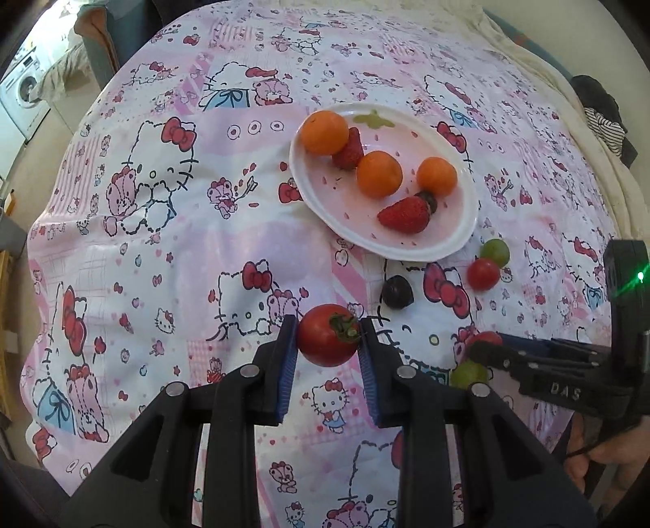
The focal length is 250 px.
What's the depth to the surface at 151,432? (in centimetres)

5

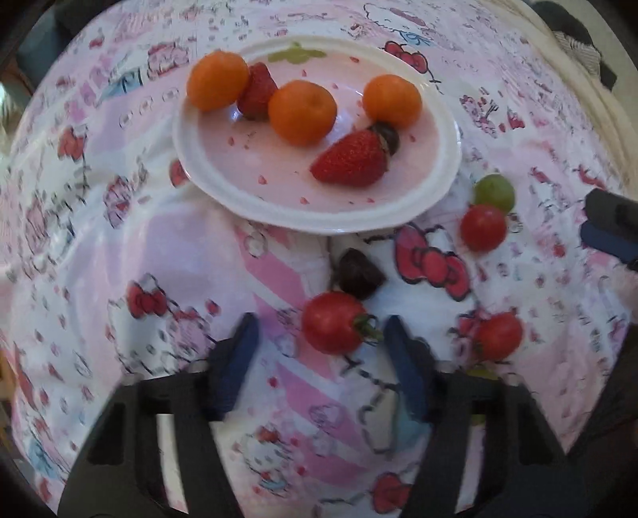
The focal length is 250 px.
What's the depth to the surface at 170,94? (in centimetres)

14

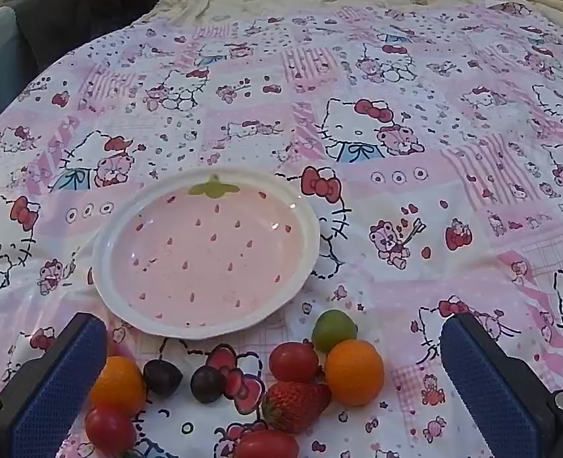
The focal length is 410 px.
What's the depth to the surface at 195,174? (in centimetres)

41

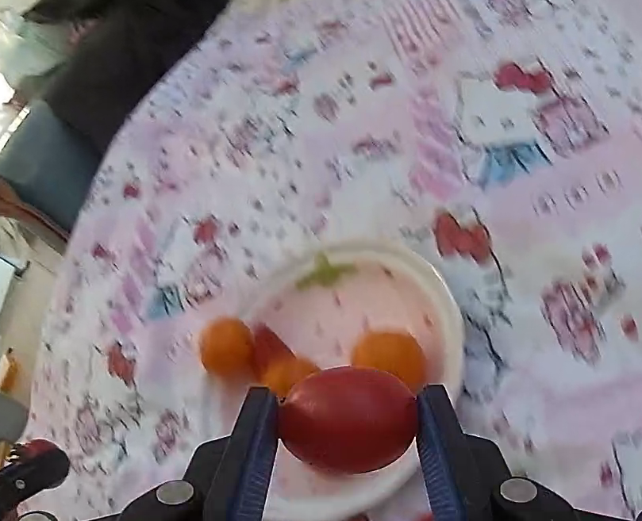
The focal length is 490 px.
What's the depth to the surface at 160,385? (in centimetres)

41

